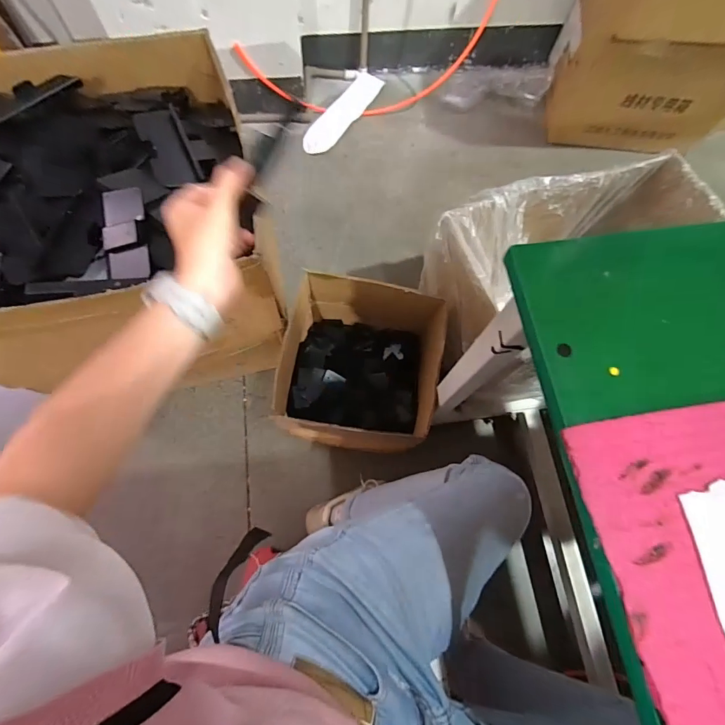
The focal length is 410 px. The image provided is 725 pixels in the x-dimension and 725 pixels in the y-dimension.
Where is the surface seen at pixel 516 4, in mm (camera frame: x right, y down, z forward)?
(501, -1168, 1342)

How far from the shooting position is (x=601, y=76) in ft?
4.007

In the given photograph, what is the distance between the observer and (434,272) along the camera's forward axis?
92.1 cm

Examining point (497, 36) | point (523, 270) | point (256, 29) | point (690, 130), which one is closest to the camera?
point (523, 270)

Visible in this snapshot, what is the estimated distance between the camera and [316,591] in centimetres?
42.8

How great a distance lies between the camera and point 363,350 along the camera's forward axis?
3.672 ft

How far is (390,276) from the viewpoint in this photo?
1.254 metres

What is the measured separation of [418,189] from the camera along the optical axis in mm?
1441

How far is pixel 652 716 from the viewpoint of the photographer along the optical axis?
9.93 inches

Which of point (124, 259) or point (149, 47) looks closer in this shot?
point (124, 259)

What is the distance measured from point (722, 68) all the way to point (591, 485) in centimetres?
149.5

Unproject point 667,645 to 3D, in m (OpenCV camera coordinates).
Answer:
(0.188, 0.175, 0.255)

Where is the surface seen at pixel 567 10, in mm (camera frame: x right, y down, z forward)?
(660, -1133, 1326)

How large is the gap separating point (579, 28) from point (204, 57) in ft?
3.818

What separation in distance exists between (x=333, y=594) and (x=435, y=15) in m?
1.641

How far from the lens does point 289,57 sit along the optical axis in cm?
120.8

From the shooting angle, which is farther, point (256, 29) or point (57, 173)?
point (256, 29)

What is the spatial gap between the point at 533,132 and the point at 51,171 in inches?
59.65

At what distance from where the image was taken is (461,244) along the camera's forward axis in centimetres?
81.0

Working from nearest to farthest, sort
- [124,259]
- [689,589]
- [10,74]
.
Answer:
[689,589] < [124,259] < [10,74]

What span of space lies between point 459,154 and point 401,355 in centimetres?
78.4

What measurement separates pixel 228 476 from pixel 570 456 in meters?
0.902
